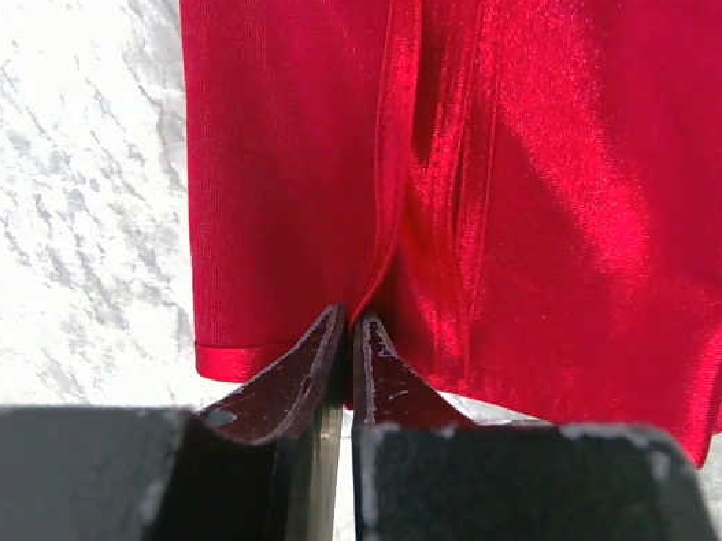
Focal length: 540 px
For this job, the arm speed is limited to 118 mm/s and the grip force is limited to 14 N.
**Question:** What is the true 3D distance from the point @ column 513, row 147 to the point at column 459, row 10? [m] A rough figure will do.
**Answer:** Approximately 0.03 meters.

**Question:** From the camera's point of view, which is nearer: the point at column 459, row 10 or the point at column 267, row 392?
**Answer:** The point at column 267, row 392.

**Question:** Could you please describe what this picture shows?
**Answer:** A dark two-fingered gripper is pinching the edge of some shiny red fabric that lies on a white and grey mottled surface.

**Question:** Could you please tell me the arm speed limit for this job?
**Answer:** 118 mm/s

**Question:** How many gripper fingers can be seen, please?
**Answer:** Two

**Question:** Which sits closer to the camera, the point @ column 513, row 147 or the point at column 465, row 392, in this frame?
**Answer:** The point @ column 513, row 147.

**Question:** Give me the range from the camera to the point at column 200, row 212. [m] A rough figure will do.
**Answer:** Approximately 0.15 meters.

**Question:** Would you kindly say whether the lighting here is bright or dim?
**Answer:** It is bright.

